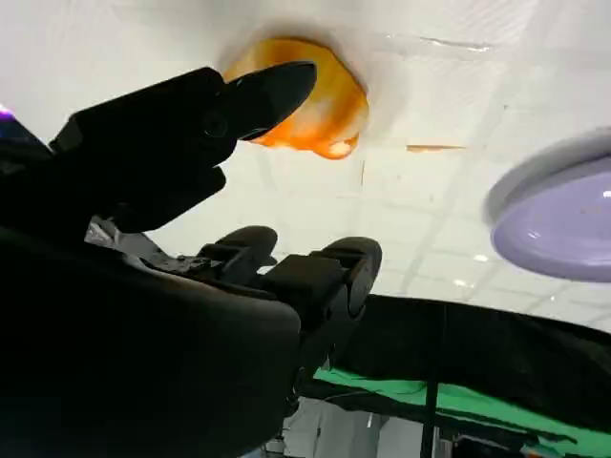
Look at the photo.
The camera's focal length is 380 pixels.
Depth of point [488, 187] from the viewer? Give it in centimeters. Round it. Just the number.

31

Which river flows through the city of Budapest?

The Danube

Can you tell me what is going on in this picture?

A dark robotic hand is held over a white surface with a rounded orange-and-white item near its fingers and a pale purple dish off to the right.

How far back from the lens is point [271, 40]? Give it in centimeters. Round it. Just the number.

22

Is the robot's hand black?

Yes, the robot's hand is black.

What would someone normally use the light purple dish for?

It is normally used for holding or serving food.

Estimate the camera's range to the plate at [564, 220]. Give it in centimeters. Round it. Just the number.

33

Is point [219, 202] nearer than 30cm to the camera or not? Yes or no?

no

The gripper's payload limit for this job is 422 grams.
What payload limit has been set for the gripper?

The gripper's payload limit is 422 grams.

